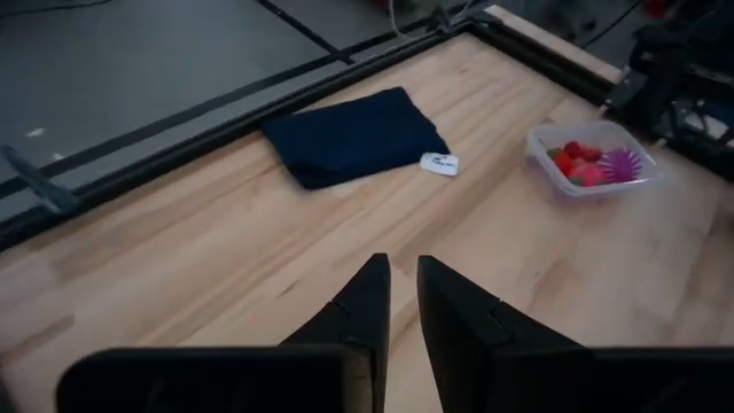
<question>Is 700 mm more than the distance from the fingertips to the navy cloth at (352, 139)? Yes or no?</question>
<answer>Yes.</answer>
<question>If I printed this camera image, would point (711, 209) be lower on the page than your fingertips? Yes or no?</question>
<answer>No.</answer>
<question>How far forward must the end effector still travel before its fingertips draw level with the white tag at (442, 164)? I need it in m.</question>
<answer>0.410 m or so.</answer>
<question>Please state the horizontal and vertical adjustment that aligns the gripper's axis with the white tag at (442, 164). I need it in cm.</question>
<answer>It's 8.9 cm right and 6.1 cm down in the gripper's frame.</answer>
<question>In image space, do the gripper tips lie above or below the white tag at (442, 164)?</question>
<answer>In the frame, the gripper tips are below the white tag at (442, 164).</answer>
